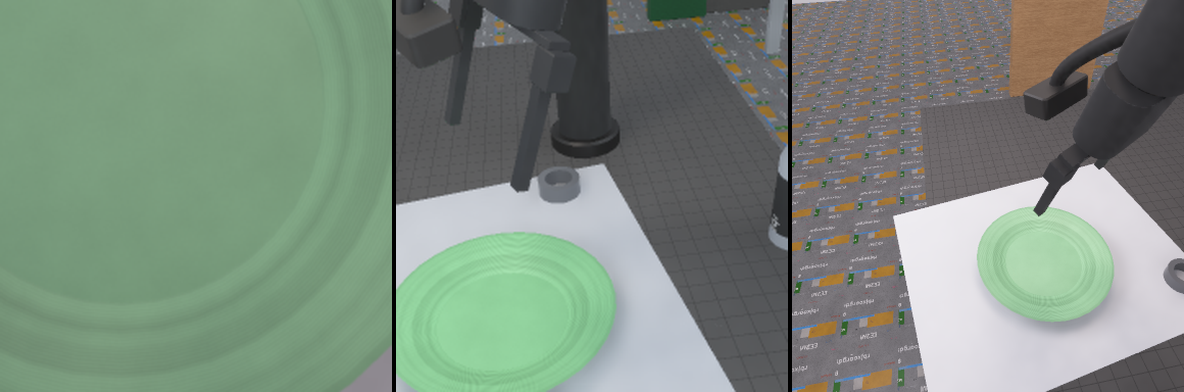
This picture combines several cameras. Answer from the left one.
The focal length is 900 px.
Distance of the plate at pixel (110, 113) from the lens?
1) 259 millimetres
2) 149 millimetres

1

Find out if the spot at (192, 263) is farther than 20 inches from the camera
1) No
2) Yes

1

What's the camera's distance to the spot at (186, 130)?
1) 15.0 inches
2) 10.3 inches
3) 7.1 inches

2

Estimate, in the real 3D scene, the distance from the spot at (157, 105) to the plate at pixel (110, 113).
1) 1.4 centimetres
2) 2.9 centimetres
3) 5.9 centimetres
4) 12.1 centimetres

1

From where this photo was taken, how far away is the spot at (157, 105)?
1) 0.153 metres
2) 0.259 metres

2

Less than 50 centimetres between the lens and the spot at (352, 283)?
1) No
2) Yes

2

